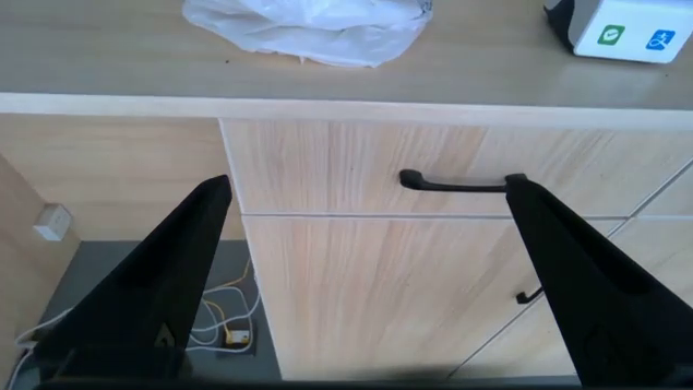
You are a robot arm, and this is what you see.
Question: Which one's further back, the surface at (x=111, y=151) or the surface at (x=671, y=246)?
Answer: The surface at (x=111, y=151) is further away.

Question: Which one's further back, the surface at (x=245, y=125) or the surface at (x=276, y=178)?
Answer: The surface at (x=276, y=178) is further away.

Question: Which one's further back, the surface at (x=237, y=366) or the surface at (x=250, y=25)?
Answer: The surface at (x=237, y=366) is further away.

Question: Determine whether the surface at (x=158, y=85) is positioned at a distance of less than 10 centimeters from the camera.
Answer: no

Question: Any idea how far the surface at (x=237, y=366) is from the surface at (x=111, y=151)? Measure in centimeters.
Answer: The distance is about 68.2 centimeters.

